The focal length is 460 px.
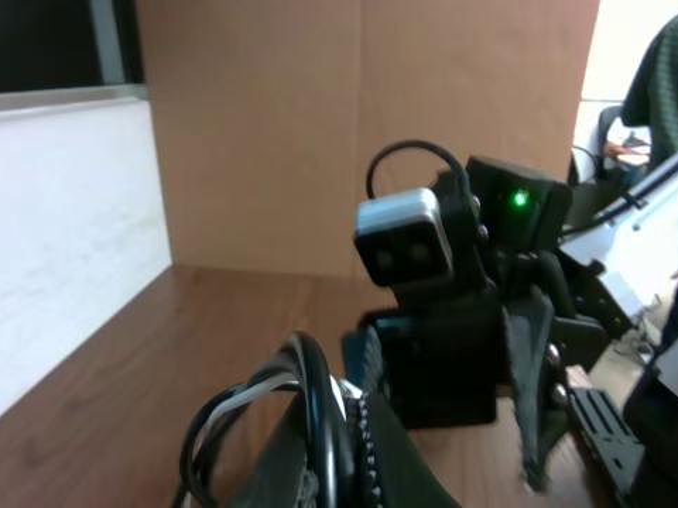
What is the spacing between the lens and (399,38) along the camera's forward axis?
808mm

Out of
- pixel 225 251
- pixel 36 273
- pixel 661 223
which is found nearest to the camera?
pixel 661 223

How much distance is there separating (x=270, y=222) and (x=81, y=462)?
56.2cm

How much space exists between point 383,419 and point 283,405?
0.578 metres

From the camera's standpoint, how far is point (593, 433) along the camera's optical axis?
1.828ft

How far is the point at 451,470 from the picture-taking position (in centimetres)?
52.9

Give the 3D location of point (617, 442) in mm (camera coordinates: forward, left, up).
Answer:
(542, -334, -226)

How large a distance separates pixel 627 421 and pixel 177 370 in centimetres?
57.7

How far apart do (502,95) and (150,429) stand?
77.8 centimetres

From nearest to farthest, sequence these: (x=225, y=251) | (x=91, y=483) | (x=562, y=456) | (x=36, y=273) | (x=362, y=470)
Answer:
(x=362, y=470)
(x=91, y=483)
(x=562, y=456)
(x=36, y=273)
(x=225, y=251)

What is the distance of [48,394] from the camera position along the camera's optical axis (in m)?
0.626

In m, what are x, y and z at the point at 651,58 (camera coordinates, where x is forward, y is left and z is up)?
(1.266, -0.874, 0.547)

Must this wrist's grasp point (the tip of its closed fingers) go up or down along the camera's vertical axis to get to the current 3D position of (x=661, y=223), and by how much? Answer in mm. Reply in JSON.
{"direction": "up", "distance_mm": 55}

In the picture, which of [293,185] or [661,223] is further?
[293,185]

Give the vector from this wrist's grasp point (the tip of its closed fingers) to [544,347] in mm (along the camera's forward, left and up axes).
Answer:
(106, -91, -8)

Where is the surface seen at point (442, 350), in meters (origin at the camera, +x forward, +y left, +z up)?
(0.239, -0.054, -0.050)

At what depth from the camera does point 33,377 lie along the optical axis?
64.0 cm

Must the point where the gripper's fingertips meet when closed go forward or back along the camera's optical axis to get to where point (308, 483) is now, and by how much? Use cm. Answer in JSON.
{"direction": "back", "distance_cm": 2.4}

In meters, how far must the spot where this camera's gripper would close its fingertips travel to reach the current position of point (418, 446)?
0.519

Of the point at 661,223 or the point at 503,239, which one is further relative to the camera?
the point at 661,223

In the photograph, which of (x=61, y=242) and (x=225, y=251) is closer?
(x=61, y=242)

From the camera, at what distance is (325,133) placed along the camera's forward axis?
885mm

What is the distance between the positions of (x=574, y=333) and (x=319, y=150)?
67.7 centimetres

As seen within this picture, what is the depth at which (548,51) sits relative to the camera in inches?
31.12

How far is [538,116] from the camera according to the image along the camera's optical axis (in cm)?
83.4

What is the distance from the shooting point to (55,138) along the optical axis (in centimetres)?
65.8

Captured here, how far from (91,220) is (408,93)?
59.2 cm
